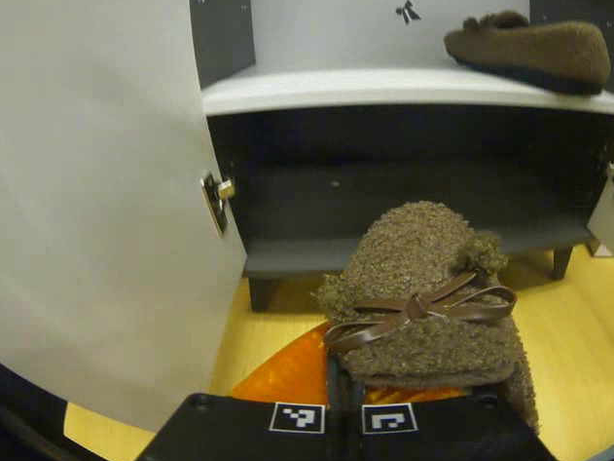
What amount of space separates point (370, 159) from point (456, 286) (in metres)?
0.408

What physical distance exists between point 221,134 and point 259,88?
0.229ft

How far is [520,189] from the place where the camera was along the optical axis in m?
0.365

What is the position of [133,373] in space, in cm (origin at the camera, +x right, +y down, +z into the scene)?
(-10.1, 9.5, 13.9)

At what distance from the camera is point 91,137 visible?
11.7 centimetres

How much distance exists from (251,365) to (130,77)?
35.7 cm

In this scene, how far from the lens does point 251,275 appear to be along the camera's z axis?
330 millimetres

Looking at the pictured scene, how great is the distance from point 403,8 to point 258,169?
384mm

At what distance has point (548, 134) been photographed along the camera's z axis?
344mm

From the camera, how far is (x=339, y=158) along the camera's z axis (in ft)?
1.629

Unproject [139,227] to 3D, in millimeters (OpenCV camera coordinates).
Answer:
(-98, 2, 164)

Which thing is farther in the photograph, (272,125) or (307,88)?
(272,125)

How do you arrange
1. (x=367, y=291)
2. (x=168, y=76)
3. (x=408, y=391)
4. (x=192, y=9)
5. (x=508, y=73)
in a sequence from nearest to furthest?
(x=408, y=391), (x=367, y=291), (x=168, y=76), (x=192, y=9), (x=508, y=73)

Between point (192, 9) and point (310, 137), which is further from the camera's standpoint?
point (310, 137)

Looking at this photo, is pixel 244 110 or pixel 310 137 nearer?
pixel 244 110

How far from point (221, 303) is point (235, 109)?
0.633 feet

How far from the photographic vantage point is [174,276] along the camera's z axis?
20.2 centimetres

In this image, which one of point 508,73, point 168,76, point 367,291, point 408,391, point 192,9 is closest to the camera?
point 408,391

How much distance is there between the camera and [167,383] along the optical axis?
0.172 meters

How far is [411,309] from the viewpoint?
112 mm

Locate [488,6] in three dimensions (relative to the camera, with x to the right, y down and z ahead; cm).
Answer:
(29.2, -41.8, 31.9)

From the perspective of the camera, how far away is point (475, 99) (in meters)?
0.199

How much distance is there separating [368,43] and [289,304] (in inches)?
18.33
